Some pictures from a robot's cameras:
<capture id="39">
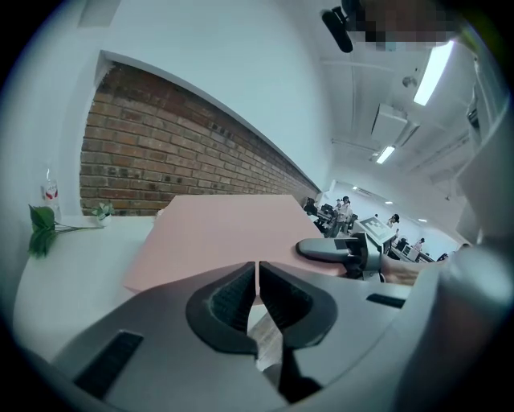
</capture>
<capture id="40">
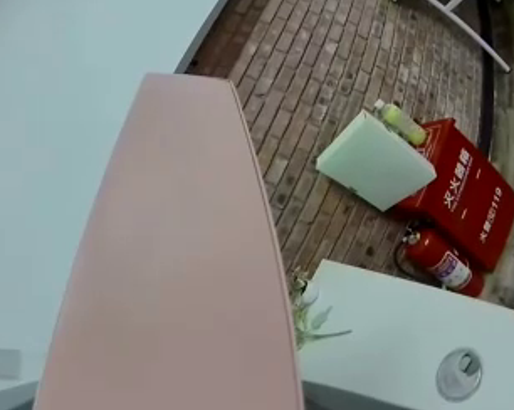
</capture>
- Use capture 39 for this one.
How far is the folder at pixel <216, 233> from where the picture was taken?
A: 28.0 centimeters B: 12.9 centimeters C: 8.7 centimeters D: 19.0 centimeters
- D: 19.0 centimeters
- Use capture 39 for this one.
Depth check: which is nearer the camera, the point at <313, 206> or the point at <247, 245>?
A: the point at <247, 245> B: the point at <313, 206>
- A: the point at <247, 245>
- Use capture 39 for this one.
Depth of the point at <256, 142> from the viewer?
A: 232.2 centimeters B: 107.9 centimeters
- B: 107.9 centimeters
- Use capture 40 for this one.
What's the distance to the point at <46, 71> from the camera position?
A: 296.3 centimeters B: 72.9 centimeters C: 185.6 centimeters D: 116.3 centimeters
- B: 72.9 centimeters
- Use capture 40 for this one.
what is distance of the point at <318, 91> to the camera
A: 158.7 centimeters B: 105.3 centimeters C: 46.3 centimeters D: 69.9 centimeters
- B: 105.3 centimeters
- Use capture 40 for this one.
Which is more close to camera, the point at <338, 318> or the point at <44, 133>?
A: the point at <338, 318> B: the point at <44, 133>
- A: the point at <338, 318>
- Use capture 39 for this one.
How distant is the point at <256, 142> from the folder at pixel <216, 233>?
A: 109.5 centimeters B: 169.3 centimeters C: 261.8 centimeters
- A: 109.5 centimeters
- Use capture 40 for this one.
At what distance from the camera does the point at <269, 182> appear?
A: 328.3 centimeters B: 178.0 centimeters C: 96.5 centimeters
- C: 96.5 centimeters
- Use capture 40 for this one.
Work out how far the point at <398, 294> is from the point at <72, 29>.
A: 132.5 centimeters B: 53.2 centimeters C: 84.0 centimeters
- A: 132.5 centimeters
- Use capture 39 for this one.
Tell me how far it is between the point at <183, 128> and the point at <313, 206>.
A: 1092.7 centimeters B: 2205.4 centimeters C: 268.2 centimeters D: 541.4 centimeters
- C: 268.2 centimeters
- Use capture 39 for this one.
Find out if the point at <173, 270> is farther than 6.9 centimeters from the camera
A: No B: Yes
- B: Yes
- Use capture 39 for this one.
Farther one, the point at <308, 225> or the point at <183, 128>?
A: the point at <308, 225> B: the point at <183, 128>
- B: the point at <183, 128>
